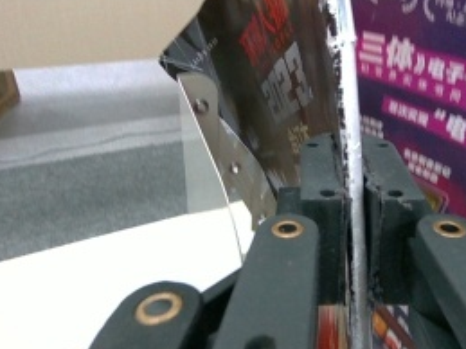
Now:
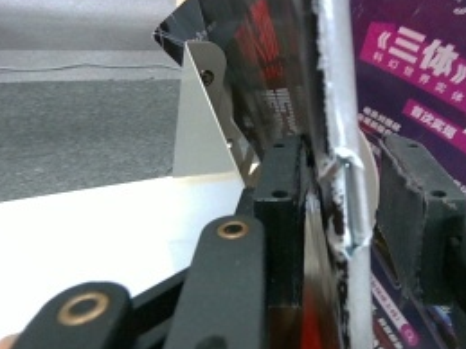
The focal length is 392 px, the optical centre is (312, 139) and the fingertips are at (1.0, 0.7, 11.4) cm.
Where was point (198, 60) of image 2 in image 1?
[191, 91]
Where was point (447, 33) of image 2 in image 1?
[401, 30]
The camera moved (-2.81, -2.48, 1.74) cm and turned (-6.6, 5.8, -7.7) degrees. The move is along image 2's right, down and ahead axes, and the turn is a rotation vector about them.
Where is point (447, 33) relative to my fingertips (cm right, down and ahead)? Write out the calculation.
Match in image 1: (401, 30)
Lens distortion: small
Without the rotation = (401, 30) rotated by (6.6, -5.8, 7.7) degrees = (380, -7)
Disparity in x = 380 − 447 = -67 px
Pixels from centre = 380 − 312 = 68 px
Depth = (focal length × move right − pixels from centre × move ahead) ÷ disparity = (392 × (-2.81) − 68 × 1.74) ÷ (-67) = (-1101.52 − 118.32) ÷ (-67) = -1219.84 ÷ (-67) = 18.2 cm
Right of the camera = (x − centre x) × depth ÷ focal length = (447 − 312) × 18.2 ÷ 392 = 6.3 cm
Down from the camera = (y − centre y) × depth ÷ focal length = (33 − 139) × 18.2 ÷ 392 = -4.9 cm
Offset = (right, down, depth) − fingertips = (6.3, -4.9, 18.2) − (1.0, 0.7, 11.4) = (5.3, -5.6, 6.8) cm
Between the fingers? no
